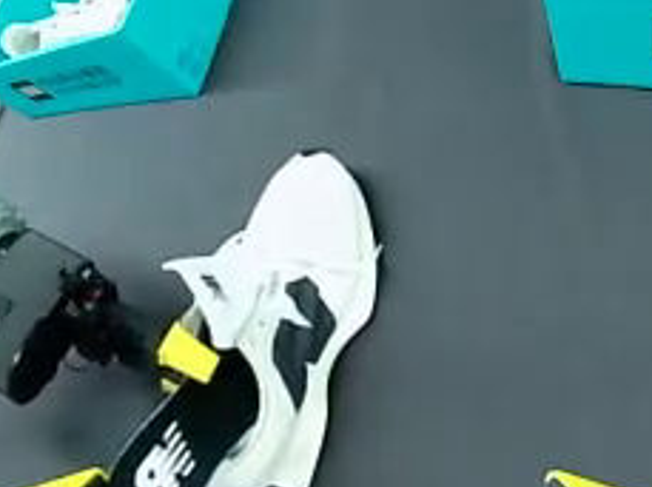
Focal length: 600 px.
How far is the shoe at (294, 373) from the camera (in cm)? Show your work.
True span ≈ 23.5 cm
Edges: (260, 196), (313, 473)
Span in the image = √((313 - 260)² + (473 - 196)²) = 282 px
Depth = focal length × true span / span in the image = 600 × 23.5 / 282 = 50.0 cm
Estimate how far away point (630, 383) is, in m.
0.381
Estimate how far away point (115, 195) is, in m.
0.676
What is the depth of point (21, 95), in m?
0.743
